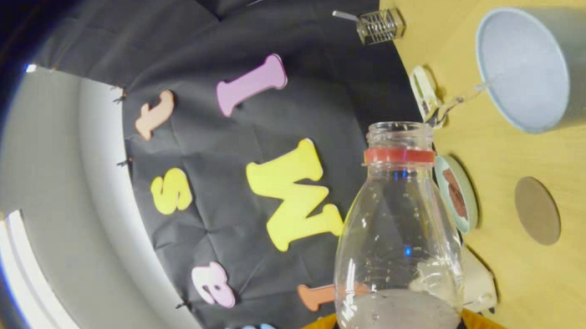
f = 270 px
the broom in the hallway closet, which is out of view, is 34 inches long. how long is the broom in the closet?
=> 34 inches
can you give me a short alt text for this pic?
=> a clear bottle held near a tabletop of assorted items, with colorful letters on a black backdrop.
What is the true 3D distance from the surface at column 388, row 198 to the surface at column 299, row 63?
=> approximately 925 mm
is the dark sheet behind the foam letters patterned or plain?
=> it's plain black with some creases and folds in it.
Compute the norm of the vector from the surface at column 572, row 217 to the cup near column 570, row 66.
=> approximately 257 mm
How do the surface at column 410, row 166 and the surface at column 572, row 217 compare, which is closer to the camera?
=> the surface at column 410, row 166
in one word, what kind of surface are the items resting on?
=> table
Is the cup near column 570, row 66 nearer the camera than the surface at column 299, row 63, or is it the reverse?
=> the cup near column 570, row 66
